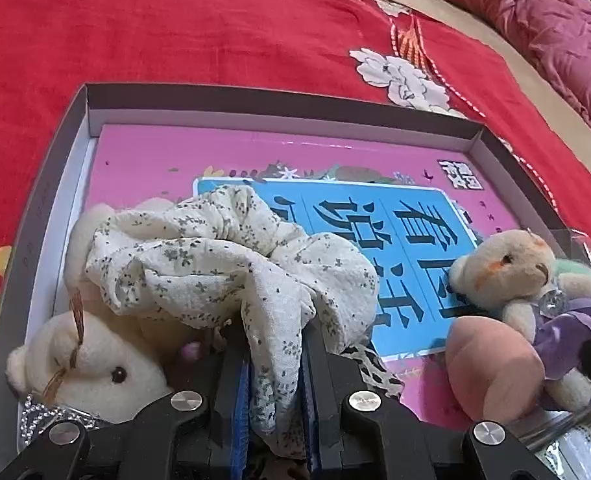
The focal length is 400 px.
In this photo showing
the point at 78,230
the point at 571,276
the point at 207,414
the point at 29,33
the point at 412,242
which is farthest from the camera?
the point at 29,33

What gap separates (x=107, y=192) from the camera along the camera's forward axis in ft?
0.620

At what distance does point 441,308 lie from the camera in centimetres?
19.6

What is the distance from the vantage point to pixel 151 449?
0.205 ft

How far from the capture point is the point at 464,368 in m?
0.148

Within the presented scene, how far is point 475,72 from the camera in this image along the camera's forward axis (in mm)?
454

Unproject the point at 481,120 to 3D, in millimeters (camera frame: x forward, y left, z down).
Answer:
(355, -185, -116)

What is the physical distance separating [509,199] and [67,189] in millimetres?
296

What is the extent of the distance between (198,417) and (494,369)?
0.116m

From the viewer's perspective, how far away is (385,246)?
21.4 centimetres

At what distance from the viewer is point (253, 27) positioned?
1.122ft

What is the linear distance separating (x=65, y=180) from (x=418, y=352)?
189 mm

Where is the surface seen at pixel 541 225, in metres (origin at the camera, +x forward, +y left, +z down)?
(0.249, -0.177, -0.008)

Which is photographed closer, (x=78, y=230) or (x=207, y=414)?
(x=207, y=414)

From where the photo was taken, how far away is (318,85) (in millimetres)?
311

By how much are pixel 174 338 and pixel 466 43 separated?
586 millimetres

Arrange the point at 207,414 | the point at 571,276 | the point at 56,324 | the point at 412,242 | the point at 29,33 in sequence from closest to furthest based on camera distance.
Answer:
the point at 207,414 → the point at 56,324 → the point at 571,276 → the point at 412,242 → the point at 29,33

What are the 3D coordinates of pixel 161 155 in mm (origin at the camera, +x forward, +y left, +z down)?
(217, 77, -48)

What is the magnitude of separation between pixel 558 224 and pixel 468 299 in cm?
10.3

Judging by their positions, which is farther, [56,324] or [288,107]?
[288,107]

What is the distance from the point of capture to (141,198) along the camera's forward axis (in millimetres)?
194

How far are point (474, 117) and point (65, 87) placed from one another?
35.9 centimetres

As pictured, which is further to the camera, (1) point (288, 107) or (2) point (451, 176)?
(2) point (451, 176)
